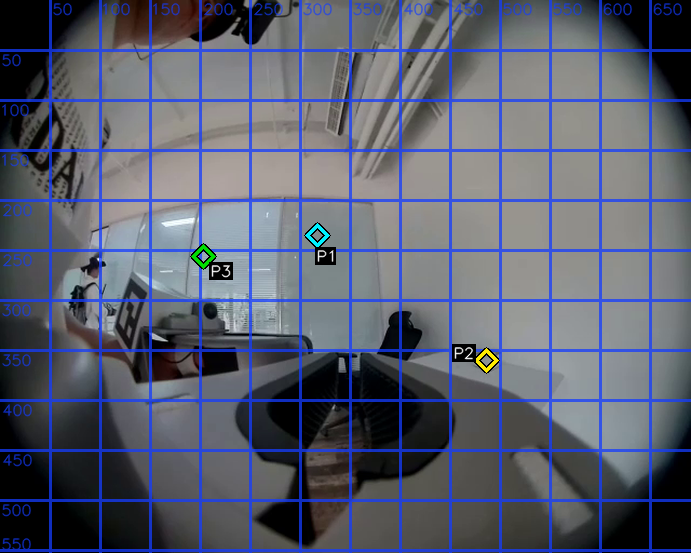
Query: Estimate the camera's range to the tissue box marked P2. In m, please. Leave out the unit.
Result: 0.69
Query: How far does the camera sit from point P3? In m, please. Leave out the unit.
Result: 1.47
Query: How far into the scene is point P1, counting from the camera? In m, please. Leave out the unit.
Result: 1.76
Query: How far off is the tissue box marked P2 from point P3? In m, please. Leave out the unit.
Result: 2.59
